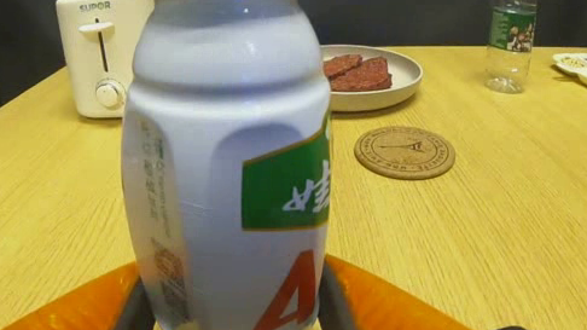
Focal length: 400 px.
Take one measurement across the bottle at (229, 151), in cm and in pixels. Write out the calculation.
Physical size ≈ 5.0 cm
Opposite edges: (122, 151), (327, 151)
Size in the image = 327 − 122 = 205 px
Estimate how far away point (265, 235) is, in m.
0.091
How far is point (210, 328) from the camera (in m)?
0.102
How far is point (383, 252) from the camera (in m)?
0.234
